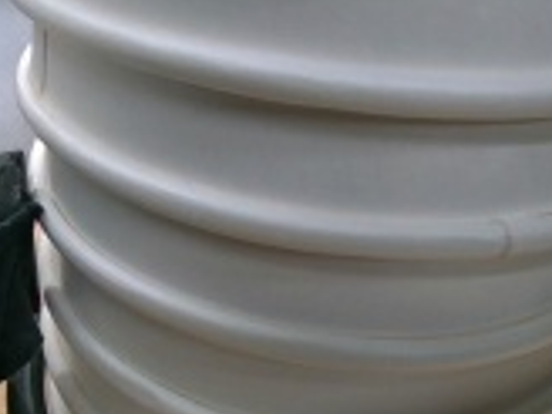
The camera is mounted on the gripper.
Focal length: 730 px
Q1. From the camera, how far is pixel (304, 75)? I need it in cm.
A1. 5.2 cm

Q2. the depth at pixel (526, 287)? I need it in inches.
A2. 2.6 in

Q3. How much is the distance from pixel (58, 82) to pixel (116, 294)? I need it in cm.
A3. 2.1 cm

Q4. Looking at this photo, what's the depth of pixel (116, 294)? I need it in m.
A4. 0.070 m

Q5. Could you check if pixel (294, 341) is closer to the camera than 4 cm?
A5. no

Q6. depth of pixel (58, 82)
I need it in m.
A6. 0.068 m

